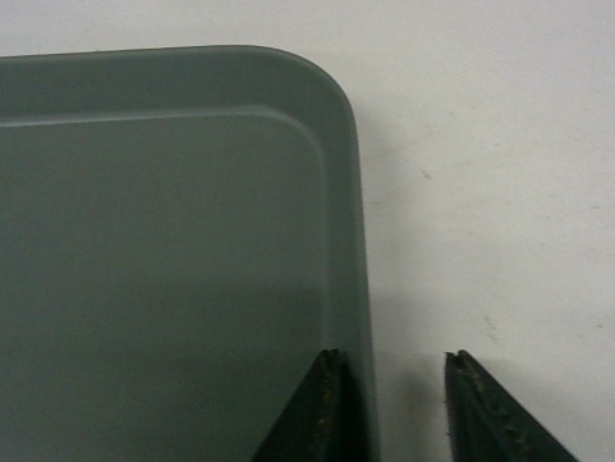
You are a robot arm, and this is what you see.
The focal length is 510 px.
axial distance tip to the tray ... 0.025 metres
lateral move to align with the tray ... 0.056 metres left
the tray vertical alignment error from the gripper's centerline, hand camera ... 0.009 metres up
